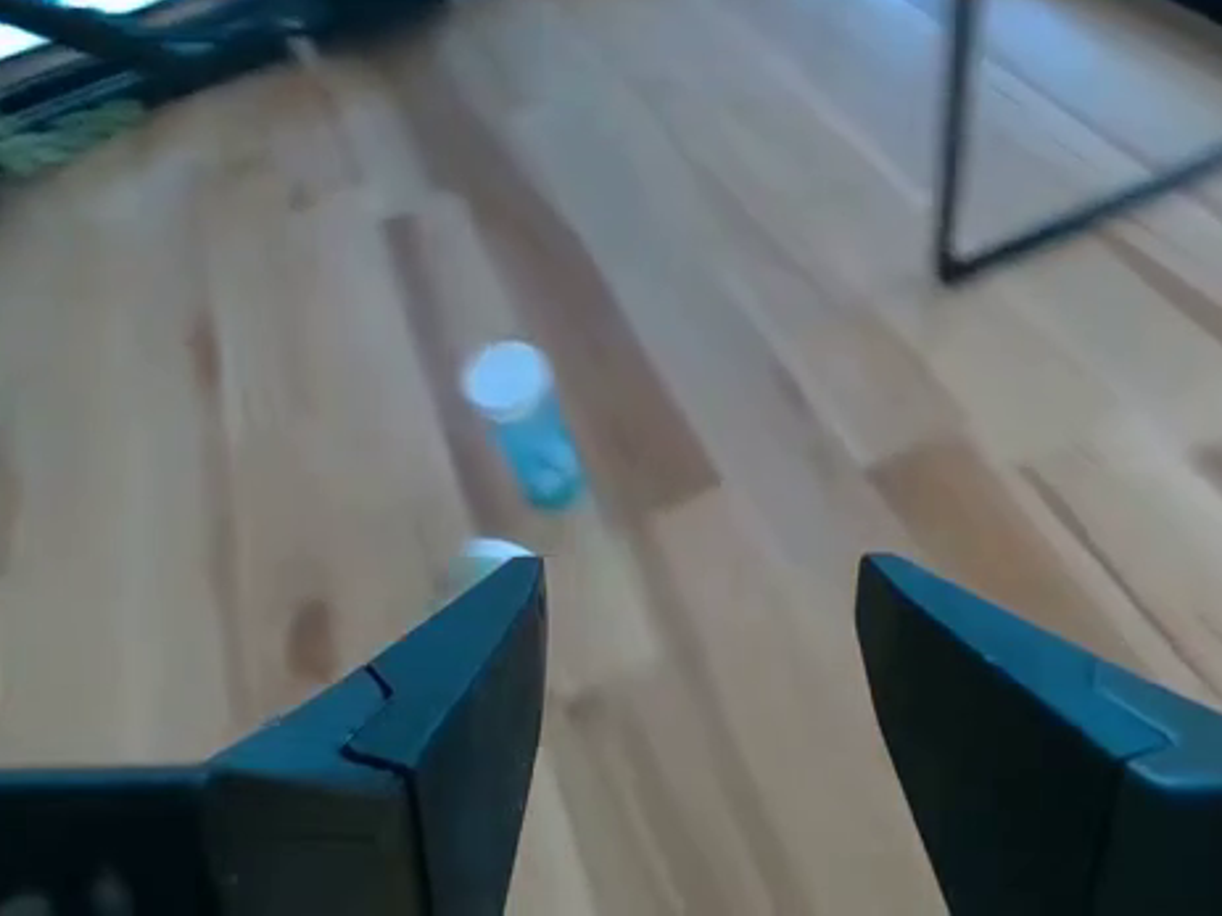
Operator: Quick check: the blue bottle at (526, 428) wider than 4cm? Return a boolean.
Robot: false
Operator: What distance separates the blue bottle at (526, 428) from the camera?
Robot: around 27.0cm
